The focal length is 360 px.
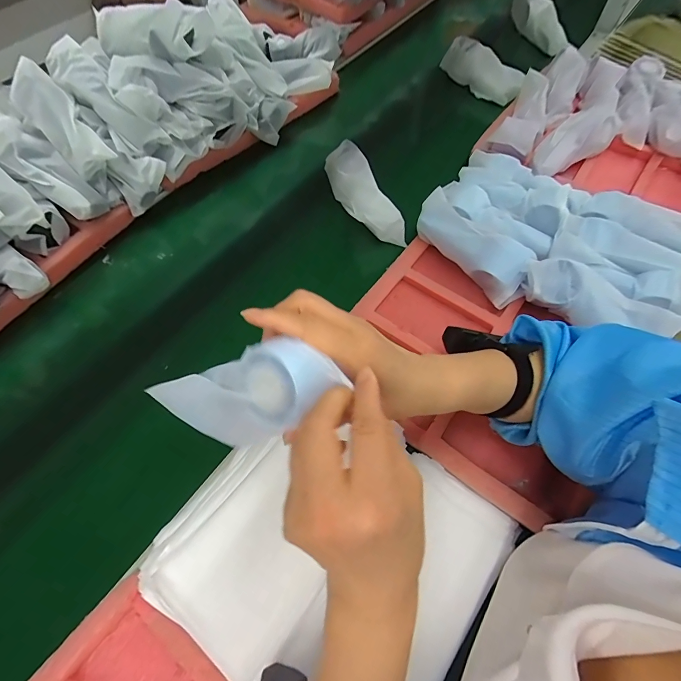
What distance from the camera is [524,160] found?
575mm

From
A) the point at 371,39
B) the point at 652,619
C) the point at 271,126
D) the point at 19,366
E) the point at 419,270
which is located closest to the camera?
the point at 652,619

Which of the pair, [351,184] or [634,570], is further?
[351,184]

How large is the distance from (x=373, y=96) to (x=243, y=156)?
55.1 cm

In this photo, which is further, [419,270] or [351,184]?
[351,184]

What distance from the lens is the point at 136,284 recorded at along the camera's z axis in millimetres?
677

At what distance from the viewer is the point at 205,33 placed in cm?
57.4

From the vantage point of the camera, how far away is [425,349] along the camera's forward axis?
0.446m

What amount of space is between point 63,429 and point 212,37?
690mm

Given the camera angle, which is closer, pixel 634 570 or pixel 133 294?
pixel 634 570

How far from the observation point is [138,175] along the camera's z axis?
0.555 m

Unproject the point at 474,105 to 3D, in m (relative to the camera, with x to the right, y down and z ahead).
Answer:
(0.293, -0.515, 0.796)

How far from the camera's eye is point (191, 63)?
1.882 feet

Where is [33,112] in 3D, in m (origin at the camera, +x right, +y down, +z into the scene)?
(-0.439, -0.325, 0.519)

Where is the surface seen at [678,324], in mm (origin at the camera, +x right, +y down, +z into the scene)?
(388, -18, 417)

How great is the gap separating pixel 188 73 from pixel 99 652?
0.736 meters

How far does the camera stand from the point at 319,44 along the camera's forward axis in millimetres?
743

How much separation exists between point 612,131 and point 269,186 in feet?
2.037

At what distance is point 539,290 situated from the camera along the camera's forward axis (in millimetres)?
430

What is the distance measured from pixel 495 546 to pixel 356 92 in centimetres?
110.5

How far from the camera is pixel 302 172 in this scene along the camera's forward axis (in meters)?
0.791

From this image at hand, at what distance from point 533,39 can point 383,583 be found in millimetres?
1125

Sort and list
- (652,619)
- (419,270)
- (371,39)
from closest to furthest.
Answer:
1. (652,619)
2. (419,270)
3. (371,39)
